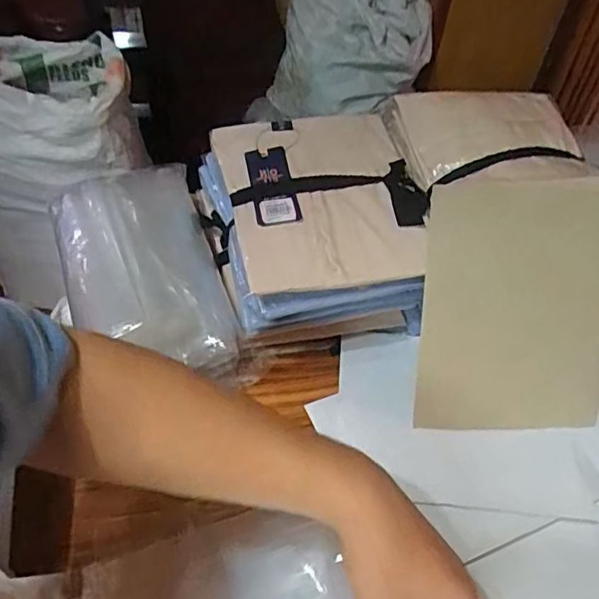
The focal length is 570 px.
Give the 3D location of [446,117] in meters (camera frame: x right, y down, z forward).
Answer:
(0.171, -0.212, 0.658)

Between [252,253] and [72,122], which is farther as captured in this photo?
[72,122]

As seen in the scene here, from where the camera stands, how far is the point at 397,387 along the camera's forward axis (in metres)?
0.608

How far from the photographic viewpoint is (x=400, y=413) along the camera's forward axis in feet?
1.954

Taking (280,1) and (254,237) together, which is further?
(280,1)

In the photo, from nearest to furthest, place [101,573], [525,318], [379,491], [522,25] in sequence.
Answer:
[379,491] < [101,573] < [525,318] < [522,25]

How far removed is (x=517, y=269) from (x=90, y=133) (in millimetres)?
987

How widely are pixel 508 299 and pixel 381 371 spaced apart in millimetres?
158

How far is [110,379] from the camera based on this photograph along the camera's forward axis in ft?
1.164

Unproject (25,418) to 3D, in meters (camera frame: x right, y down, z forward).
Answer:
(-0.150, 0.066, 0.311)

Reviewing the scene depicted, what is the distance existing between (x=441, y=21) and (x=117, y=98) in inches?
32.57

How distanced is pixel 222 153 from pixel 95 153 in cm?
73.8

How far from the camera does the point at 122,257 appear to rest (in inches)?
24.16

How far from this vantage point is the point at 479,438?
58.6 cm

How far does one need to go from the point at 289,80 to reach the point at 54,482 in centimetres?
118.5

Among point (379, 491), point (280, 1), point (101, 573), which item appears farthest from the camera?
point (280, 1)

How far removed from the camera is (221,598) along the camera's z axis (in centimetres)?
46.0

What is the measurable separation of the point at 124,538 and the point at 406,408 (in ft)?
0.987

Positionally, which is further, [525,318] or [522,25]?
[522,25]

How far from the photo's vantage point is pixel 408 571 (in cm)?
36.2

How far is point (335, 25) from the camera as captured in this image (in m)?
1.437

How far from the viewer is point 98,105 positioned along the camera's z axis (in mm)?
1185

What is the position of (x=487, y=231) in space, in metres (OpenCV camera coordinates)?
(0.193, -0.070, 0.580)
